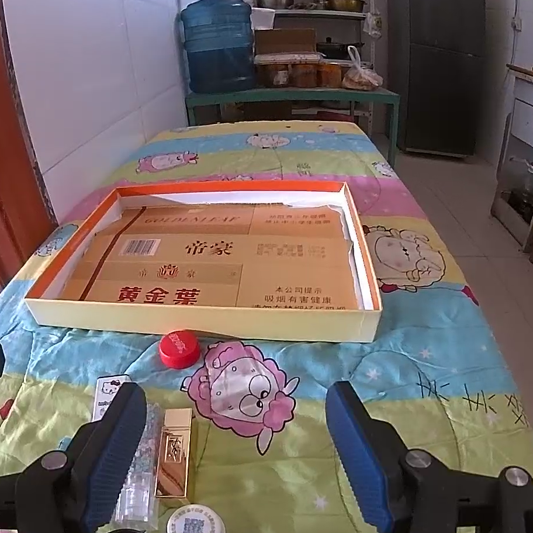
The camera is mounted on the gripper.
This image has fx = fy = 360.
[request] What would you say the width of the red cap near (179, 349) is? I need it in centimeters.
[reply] roughly 3.2 centimeters
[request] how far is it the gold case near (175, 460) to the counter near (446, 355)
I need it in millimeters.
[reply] Approximately 212 millimeters.
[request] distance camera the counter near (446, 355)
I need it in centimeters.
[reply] About 24.4 centimeters from the camera.
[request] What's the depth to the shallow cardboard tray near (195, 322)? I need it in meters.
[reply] The camera is 0.268 meters from the shallow cardboard tray near (195, 322).
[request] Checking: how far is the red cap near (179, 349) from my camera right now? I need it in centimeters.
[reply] The depth is 25.8 centimeters.
